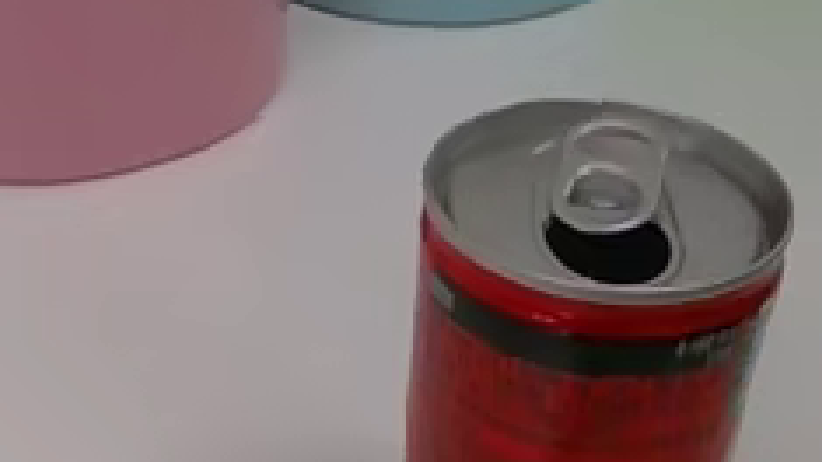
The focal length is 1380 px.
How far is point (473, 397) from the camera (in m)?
0.20
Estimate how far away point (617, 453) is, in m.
0.20
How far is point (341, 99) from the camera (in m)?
0.43
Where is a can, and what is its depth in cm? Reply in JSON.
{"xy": [585, 334], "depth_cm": 18.3}
